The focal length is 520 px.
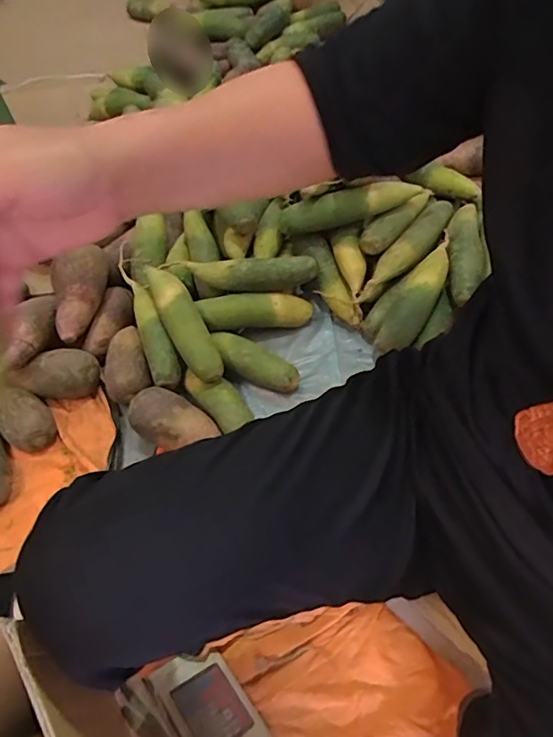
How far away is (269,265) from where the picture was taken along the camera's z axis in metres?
0.859

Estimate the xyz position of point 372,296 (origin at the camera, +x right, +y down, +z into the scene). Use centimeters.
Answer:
(16.4, -12.2, 88.6)

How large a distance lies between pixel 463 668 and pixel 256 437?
1.497ft

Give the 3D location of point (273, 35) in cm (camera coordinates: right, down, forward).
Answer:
(-0.7, -88.5, 138.4)

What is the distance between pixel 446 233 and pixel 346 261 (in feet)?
0.587

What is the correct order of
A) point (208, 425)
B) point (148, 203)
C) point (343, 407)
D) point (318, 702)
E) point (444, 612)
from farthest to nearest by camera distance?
1. point (208, 425)
2. point (318, 702)
3. point (444, 612)
4. point (343, 407)
5. point (148, 203)

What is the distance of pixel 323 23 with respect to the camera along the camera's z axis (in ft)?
4.763

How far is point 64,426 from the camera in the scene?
849mm

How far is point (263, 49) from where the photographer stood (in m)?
1.355

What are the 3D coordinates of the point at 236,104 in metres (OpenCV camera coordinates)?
(-0.025, -0.166, 0.327)

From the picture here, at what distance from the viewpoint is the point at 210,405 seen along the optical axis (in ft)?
2.621

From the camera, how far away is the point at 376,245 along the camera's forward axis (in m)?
0.872

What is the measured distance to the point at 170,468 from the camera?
0.329 metres

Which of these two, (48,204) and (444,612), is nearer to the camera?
(48,204)

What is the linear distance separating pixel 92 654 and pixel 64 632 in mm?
21

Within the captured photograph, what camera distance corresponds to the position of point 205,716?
571mm

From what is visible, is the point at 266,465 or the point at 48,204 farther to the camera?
the point at 266,465

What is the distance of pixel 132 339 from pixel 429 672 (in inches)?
25.24

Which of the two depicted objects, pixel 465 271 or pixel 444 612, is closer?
pixel 444 612

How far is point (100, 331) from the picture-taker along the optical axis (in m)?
0.880

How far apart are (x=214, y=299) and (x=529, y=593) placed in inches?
25.91

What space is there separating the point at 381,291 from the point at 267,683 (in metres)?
0.603

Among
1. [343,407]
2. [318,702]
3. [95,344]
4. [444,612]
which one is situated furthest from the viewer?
[95,344]
